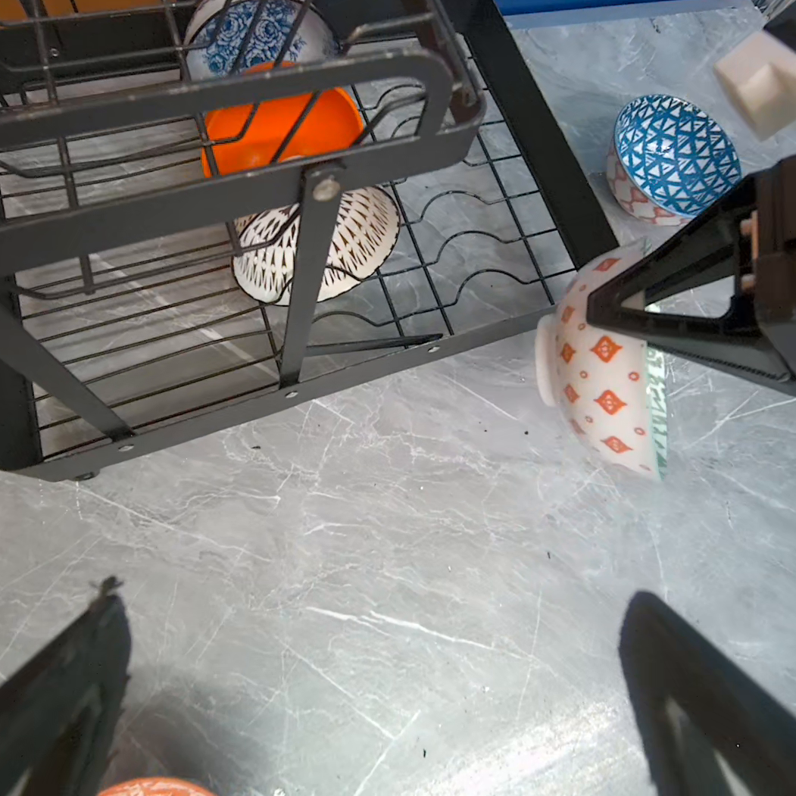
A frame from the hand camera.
farther from the fingertips — the white lattice bowl at (364, 235) or the blue-white floral bowl at (218, 33)? Answer: blue-white floral bowl
State whether the blue-white floral bowl at (218, 33) lies to the right or left of the dish rack at (97, 301) as seen in the image. Answer: right
To reach the blue-white floral bowl at (218, 33), which vertical direction in the picture must the dish rack at (97, 301) travel? Answer: up
